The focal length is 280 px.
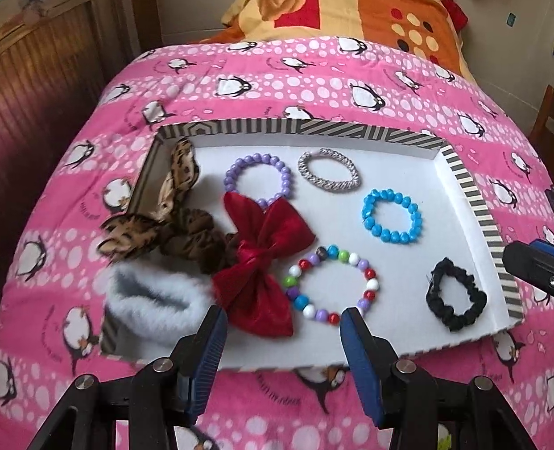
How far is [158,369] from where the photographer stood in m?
0.070

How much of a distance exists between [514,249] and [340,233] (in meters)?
0.145

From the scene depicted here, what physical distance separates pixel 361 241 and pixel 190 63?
0.393 meters

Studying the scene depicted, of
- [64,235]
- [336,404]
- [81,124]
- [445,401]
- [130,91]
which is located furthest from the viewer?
[81,124]

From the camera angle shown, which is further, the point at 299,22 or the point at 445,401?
the point at 299,22

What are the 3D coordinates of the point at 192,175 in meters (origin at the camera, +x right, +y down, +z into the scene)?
(-0.070, -0.041, 0.218)

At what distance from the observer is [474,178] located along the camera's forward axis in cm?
30.0

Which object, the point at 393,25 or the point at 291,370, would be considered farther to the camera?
the point at 393,25

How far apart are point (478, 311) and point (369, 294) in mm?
106

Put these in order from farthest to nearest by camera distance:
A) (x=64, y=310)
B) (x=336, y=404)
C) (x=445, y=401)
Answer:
(x=64, y=310) > (x=336, y=404) > (x=445, y=401)

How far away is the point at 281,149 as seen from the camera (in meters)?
0.288

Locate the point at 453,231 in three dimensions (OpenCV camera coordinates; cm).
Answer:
(18.4, 0.3, 24.5)

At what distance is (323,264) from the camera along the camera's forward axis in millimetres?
216

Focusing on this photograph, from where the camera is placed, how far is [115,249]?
5.44 inches

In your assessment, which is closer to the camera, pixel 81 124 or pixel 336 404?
pixel 336 404

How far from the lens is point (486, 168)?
0.318 meters

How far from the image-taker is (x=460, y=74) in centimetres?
44.0

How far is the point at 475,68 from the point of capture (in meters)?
0.601

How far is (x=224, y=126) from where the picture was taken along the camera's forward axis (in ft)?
0.876

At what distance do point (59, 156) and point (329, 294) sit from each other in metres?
0.544

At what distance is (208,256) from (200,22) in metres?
0.747

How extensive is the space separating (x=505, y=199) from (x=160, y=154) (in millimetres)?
439

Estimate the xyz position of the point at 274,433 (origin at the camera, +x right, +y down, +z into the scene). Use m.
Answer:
(-0.002, 0.136, 0.144)
